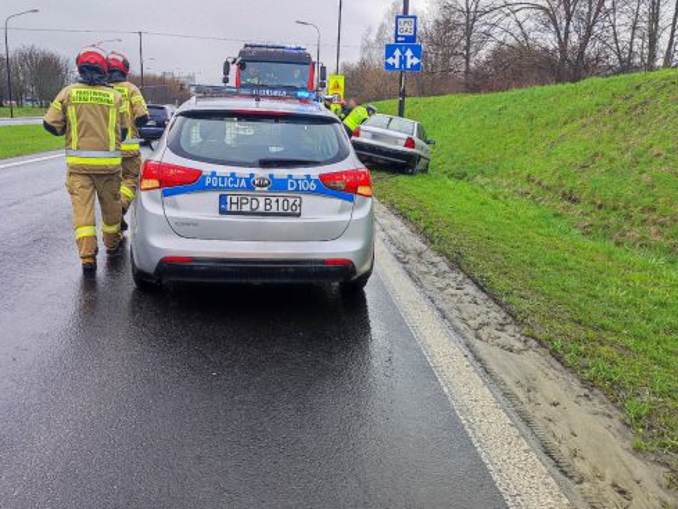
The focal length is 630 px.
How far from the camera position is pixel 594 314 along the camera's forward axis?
16.9ft

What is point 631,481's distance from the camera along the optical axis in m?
2.84

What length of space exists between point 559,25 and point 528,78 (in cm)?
410

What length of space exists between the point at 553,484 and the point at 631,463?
17.4 inches

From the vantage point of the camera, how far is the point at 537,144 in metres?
16.2

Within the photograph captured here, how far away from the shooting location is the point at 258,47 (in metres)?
17.6

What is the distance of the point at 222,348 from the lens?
415cm

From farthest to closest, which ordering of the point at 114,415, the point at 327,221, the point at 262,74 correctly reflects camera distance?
the point at 262,74, the point at 327,221, the point at 114,415

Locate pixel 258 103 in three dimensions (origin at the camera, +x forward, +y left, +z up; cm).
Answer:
(499, 64, 121)

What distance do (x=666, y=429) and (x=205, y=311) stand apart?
10.3ft

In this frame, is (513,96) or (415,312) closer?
(415,312)

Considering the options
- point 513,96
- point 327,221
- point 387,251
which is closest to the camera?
point 327,221

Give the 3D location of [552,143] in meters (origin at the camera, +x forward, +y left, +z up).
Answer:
(15.51, -5.20, 2.71)

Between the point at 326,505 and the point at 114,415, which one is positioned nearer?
the point at 326,505

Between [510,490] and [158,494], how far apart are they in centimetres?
146

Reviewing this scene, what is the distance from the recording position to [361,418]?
3.34 m

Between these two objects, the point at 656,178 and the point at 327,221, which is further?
the point at 656,178

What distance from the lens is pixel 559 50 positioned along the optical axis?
39.6 m

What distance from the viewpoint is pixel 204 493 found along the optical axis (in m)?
2.60

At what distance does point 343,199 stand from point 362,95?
61.1m

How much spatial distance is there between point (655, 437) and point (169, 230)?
10.5 feet

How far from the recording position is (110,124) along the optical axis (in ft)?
18.6

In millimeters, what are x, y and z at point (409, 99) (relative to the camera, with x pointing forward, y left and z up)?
(42537, -4776, 10520)
